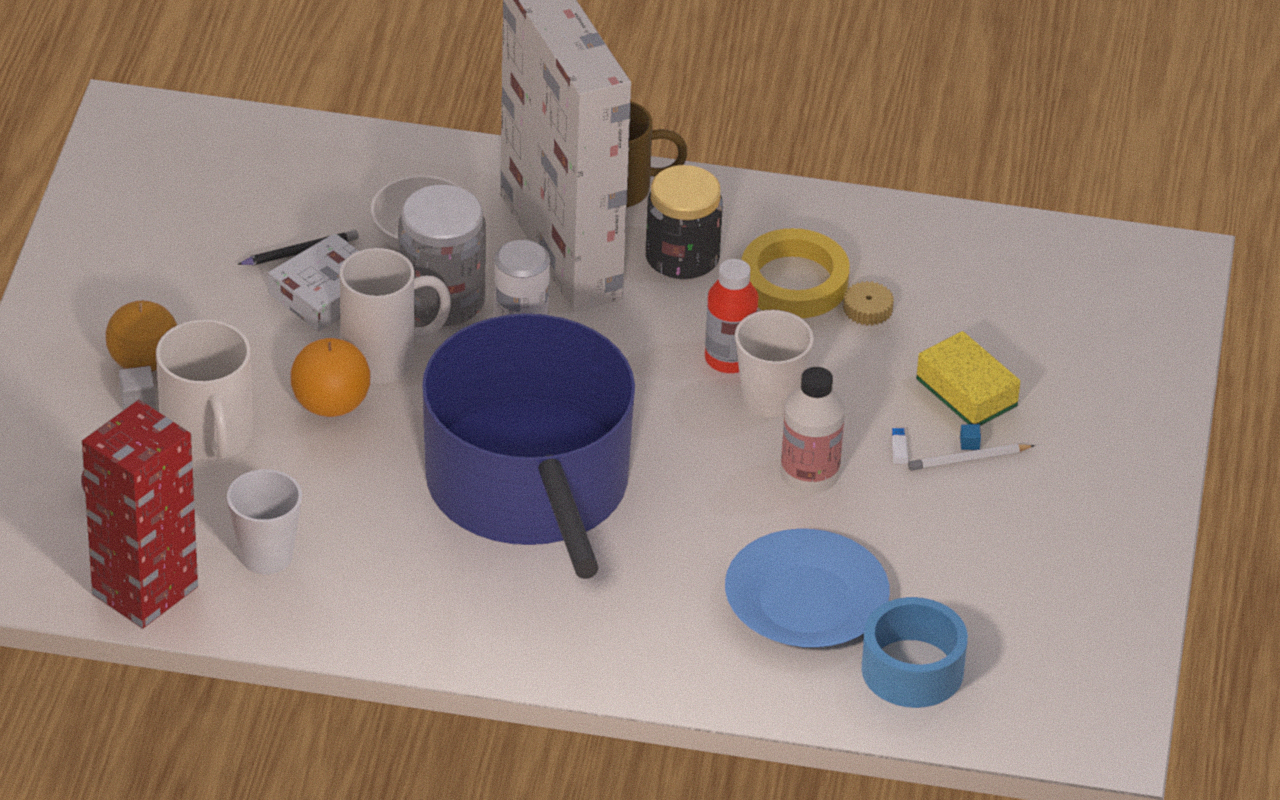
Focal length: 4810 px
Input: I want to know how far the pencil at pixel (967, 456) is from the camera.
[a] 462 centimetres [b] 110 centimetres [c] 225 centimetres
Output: [a] 462 centimetres
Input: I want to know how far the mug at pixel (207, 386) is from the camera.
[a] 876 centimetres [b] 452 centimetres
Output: [b] 452 centimetres
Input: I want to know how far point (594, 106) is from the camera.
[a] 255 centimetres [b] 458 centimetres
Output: [b] 458 centimetres
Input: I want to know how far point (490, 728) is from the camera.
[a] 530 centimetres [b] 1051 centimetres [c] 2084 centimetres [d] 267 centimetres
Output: [a] 530 centimetres
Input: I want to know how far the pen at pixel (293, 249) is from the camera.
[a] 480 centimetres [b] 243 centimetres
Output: [a] 480 centimetres
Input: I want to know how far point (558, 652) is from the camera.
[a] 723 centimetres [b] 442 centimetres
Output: [b] 442 centimetres
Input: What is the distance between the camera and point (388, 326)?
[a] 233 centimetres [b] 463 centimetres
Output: [b] 463 centimetres
